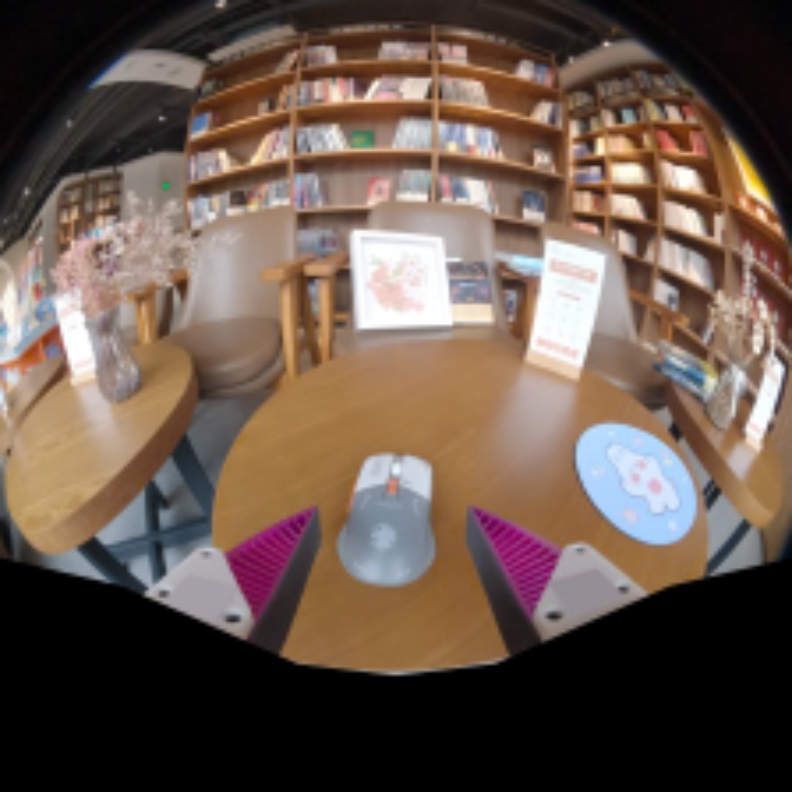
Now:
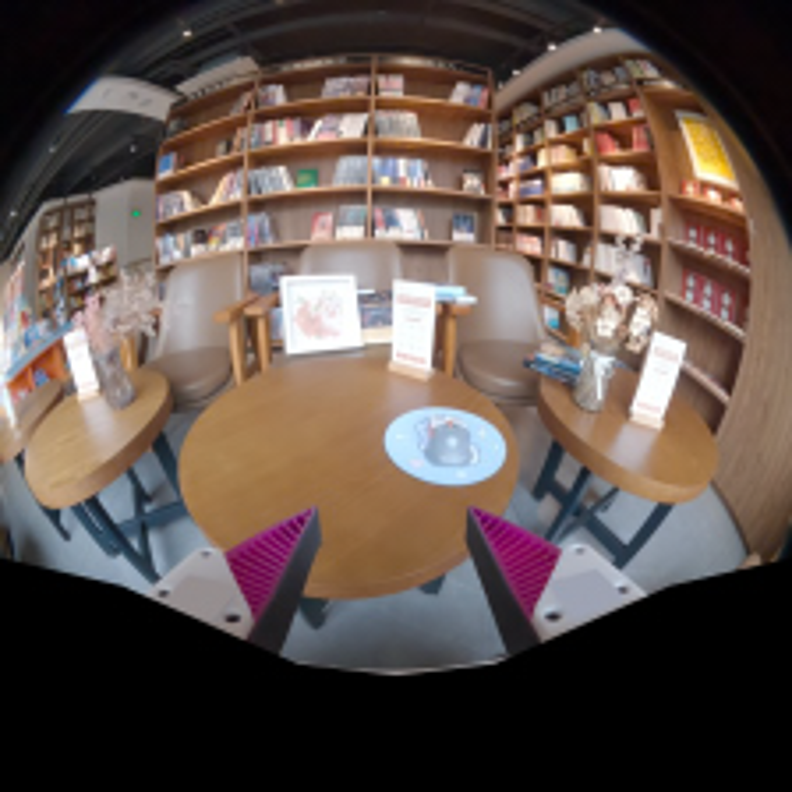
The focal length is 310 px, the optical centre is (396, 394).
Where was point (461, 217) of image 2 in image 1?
[531, 194]
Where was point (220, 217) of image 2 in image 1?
[262, 178]
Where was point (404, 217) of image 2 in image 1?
[473, 187]
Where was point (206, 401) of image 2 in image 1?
[245, 387]
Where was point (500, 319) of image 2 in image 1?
hidden
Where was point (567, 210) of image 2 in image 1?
[628, 201]
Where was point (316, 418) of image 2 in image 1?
[462, 438]
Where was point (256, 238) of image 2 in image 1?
[303, 201]
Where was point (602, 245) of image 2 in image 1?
[666, 242]
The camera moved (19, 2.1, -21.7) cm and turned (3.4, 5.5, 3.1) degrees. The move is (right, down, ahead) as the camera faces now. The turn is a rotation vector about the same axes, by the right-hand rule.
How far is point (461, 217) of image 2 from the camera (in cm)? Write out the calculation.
In image 1: (531, 194)
Lens distortion: too large to triangulate
Estimated depth ≈ 191.8 cm
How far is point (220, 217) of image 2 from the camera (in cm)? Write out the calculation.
In image 1: (262, 178)
Lens distortion: too large to triangulate
Estimated depth ≈ 178.2 cm
